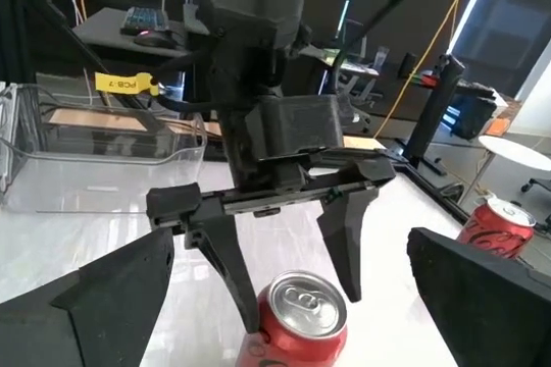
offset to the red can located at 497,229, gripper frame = right: 0.267 m, then down: 0.130 m, then forward: 0.250 m
